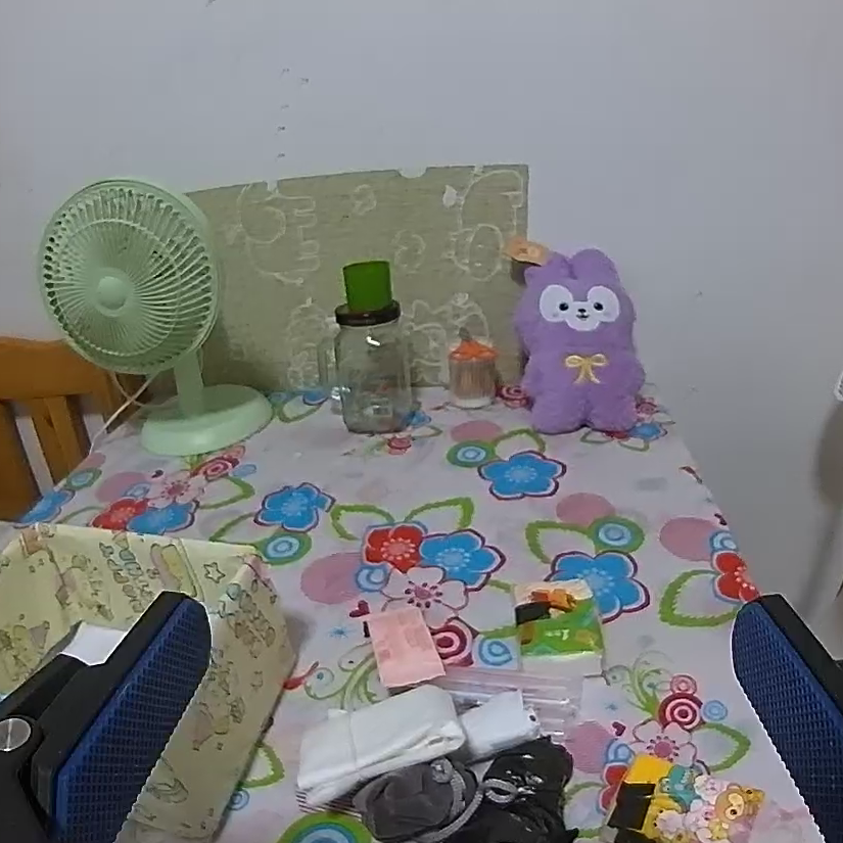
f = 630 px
1. Should a centred tool travel away from or towards the left side of the frame to grab the green desk fan at (126, 265)?
towards
2. Which side of the purple plush rabbit at (574, 316) is the inner side, facing the green desk fan at (126, 265), in the image, left or right?
left
3. If the pale yellow cartoon-print fabric box at (57, 578) is the target, which direction of camera turn would correct the aim, left or right?
left
